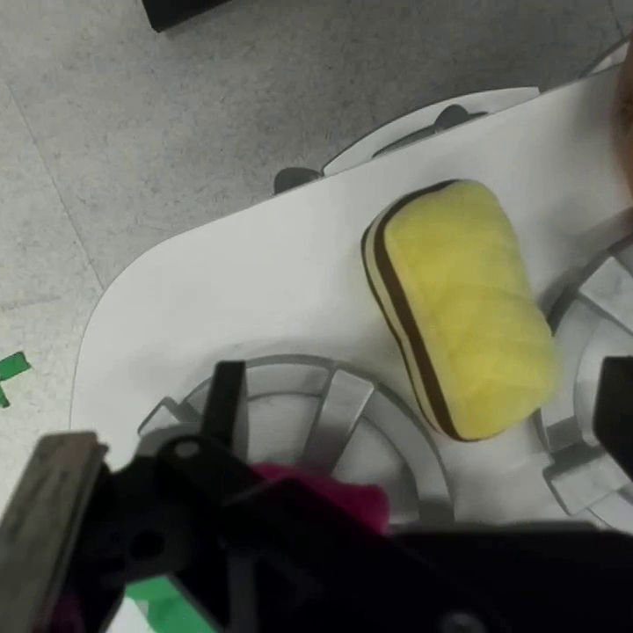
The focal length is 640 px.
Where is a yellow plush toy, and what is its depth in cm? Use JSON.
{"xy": [444, 266], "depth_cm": 21.2}
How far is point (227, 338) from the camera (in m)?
0.279
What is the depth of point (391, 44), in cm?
67.7
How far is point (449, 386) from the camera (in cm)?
21.5
